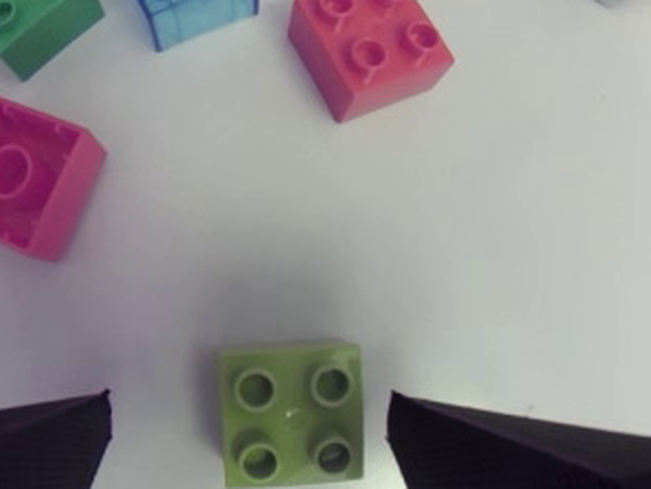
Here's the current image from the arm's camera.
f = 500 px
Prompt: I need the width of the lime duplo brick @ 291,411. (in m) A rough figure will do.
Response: ~0.03 m

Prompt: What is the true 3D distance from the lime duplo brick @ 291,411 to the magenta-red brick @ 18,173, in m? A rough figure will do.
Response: ~0.08 m

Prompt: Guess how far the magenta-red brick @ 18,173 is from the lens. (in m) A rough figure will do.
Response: ~0.11 m

